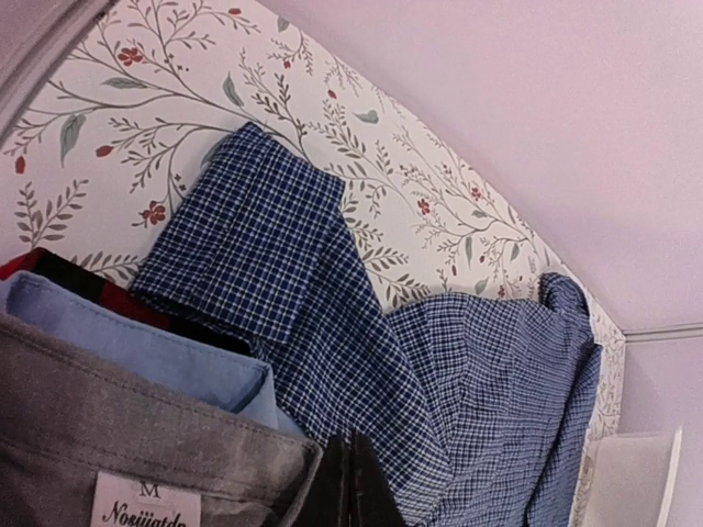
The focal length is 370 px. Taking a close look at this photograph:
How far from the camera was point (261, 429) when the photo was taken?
118 millimetres

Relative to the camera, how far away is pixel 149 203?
0.616 ft

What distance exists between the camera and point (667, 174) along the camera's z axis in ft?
1.00

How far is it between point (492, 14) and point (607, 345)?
69.8cm

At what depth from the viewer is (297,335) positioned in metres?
0.21

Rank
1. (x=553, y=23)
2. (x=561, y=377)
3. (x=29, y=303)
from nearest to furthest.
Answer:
1. (x=29, y=303)
2. (x=553, y=23)
3. (x=561, y=377)

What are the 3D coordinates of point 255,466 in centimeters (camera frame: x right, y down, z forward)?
(-3.0, 6.8, 10.8)

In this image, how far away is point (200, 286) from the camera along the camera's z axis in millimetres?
174

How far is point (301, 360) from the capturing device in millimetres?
197

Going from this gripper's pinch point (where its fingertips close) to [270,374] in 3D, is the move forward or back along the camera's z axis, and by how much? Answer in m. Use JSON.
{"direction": "forward", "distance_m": 0.067}

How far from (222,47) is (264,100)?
0.05 metres

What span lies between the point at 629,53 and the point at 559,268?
352 mm

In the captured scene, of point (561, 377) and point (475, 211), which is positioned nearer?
point (475, 211)

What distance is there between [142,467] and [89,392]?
0.99 inches

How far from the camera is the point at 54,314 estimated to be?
0.369 ft

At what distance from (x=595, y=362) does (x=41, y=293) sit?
2.116ft

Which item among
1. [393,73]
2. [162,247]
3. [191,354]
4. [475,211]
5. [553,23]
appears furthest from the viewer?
[475,211]

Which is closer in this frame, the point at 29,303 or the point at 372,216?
the point at 29,303

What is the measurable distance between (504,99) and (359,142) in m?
0.14

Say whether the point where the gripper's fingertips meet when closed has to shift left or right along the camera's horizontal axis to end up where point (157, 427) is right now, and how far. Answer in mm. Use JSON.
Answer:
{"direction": "left", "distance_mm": 54}

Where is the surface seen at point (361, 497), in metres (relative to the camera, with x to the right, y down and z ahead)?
(0.003, 0.047, 0.063)

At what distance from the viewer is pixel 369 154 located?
0.964ft

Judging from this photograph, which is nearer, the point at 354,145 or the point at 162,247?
the point at 162,247

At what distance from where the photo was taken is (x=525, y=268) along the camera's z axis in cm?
42.8

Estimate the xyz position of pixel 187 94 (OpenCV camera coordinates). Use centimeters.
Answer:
(-10.2, -10.4, 20.8)

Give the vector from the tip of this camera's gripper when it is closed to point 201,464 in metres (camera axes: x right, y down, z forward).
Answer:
(-0.044, 0.010, 0.000)

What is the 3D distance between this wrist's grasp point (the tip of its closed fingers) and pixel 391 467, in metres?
0.13
